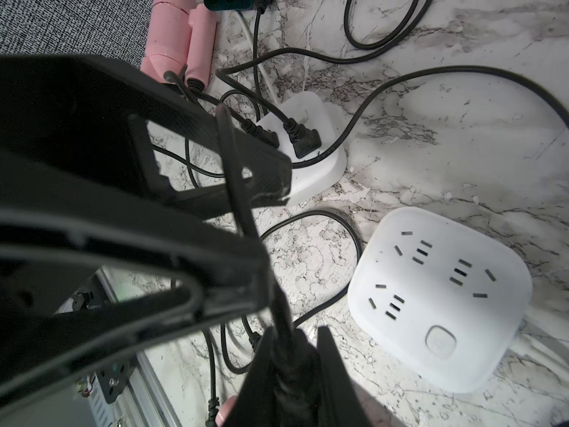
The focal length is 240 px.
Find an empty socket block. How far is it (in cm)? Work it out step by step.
Location: (437, 296)
Edges: (402, 362), (474, 229)
Apparent size = sqrt((474 - 402)^2 + (362 - 229)^2) = 151 px
True size ≈ 9.7 cm
Depth = focal length * true size / apparent size = 240 * 9.7 / 151 = 15.4 cm
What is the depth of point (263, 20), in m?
0.346
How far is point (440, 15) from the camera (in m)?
0.229
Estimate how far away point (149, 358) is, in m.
0.324
